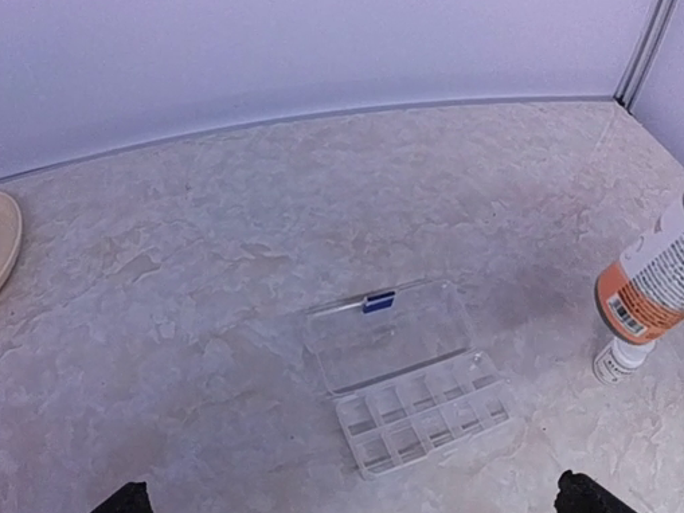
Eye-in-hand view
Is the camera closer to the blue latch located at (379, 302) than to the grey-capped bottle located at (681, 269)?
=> no
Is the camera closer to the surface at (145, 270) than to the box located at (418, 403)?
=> no
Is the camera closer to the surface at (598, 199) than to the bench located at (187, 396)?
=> no
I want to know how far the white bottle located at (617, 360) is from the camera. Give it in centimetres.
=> approx. 33.9 cm
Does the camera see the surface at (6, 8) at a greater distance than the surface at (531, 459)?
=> yes
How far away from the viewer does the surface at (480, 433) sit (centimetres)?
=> approx. 33.2 cm
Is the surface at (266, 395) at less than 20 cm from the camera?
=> no
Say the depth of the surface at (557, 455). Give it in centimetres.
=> approx. 32.0 cm
